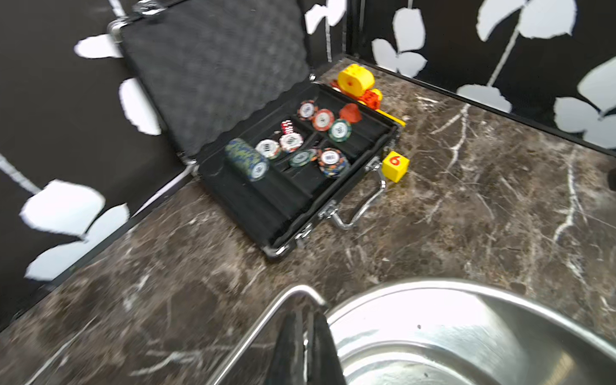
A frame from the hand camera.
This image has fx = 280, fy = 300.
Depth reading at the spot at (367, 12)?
63.3 cm

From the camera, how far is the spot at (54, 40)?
29.0 cm

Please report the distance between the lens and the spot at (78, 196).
38.8 cm

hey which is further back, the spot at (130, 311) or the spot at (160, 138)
the spot at (160, 138)

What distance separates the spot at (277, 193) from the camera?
42.3 cm

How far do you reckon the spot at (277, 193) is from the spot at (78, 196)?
26.9 cm

